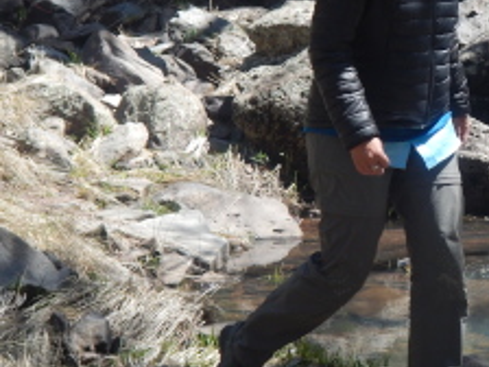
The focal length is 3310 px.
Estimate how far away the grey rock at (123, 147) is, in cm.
1190.0
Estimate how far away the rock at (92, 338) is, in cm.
915.0
